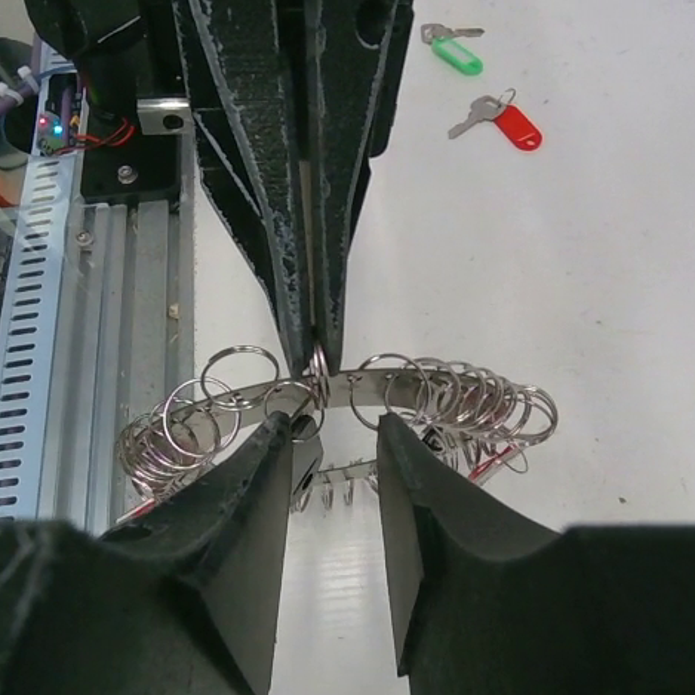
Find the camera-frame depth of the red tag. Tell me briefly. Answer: That's 430 mm.
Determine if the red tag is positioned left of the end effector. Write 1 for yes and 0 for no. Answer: 0
